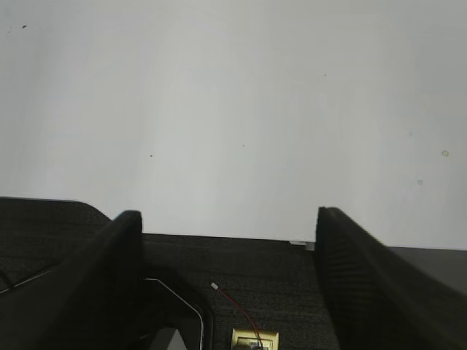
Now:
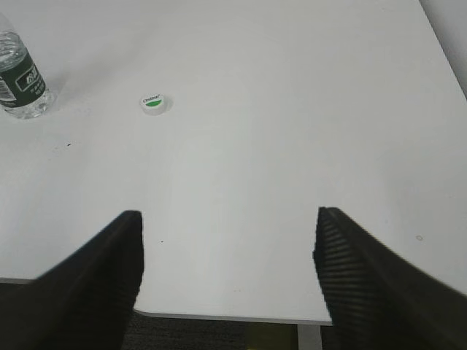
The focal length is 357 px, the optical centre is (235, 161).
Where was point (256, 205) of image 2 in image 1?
[274, 113]
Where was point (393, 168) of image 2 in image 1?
[449, 67]
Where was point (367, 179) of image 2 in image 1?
[414, 81]
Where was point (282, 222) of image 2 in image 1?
[303, 134]
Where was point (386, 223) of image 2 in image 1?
[427, 138]
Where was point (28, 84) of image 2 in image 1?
out of view
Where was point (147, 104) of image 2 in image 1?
out of view
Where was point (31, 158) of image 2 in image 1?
out of view
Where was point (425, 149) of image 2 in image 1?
out of view
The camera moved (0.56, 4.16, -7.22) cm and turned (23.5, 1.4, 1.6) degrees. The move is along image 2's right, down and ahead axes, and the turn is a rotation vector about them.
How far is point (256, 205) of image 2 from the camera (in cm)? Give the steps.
In image 1: (274, 113)
Lens distortion: small
Without the rotation = (274, 113) rotated by (-23.5, -1.4, -1.6) degrees = (267, 261)
Shift in y = 261 − 205 = 56 px
Pixels from centre = 261 − 161 = 100 px
Depth = (focal length × move down − pixels from centre × move ahead) / shift = (357 × 4.16 − 100 × (-7.22)) / 56 = (1485.12 − (-722)) / 56 = 2207.12 / 56 = 39.4 cm
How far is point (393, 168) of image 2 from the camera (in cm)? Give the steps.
In image 1: (449, 67)
Lens distortion: small
Without the rotation = (449, 67) rotated by (-23.5, -1.4, -1.6) degrees = (432, 211)
Shift in y = 211 − 168 = 43 px
Pixels from centre = 211 − 161 = 50 px
Depth = (focal length × move down − pixels from centre × move ahead) / shift = (357 × 4.16 − 50 × (-7.22)) / 43 = (1485.12 − (-361)) / 43 = 1846.12 / 43 = 42.9 cm
